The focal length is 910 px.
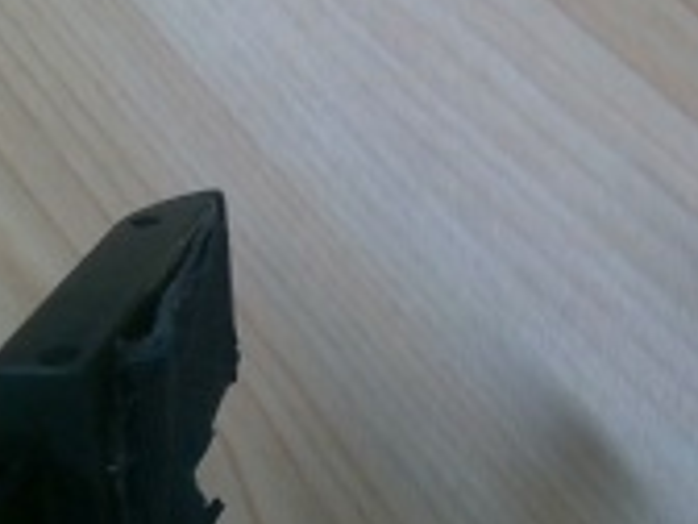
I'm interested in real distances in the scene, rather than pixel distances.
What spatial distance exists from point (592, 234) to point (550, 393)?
0.086ft

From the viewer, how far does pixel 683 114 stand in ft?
0.487

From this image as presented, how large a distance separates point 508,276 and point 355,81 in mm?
40

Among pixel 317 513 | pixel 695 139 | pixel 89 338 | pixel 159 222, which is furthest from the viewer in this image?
pixel 695 139

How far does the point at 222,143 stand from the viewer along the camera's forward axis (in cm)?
13.9

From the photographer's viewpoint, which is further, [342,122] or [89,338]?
[342,122]

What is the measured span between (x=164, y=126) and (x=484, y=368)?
0.060 metres

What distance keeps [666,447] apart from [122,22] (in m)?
0.105

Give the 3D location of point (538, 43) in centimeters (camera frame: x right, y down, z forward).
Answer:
(3.3, -3.7, 15.1)

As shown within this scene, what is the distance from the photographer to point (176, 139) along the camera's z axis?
0.139 meters

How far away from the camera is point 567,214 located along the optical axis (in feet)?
0.460

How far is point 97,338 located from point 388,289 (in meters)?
0.068

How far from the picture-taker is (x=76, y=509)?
0.070 metres

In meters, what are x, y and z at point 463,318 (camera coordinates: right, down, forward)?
(0.017, 0.008, 0.133)

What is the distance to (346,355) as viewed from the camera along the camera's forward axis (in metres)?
0.130

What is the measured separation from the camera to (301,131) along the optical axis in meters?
0.141

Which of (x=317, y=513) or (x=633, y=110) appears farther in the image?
(x=633, y=110)

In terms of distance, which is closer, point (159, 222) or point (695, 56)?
point (159, 222)

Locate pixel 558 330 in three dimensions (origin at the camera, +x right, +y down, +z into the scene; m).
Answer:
(0.031, 0.010, 0.134)

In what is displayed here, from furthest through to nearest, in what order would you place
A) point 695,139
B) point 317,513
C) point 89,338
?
point 695,139, point 317,513, point 89,338

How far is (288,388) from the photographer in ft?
0.419

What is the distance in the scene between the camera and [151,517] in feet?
0.252

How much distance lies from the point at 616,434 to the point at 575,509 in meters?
0.012
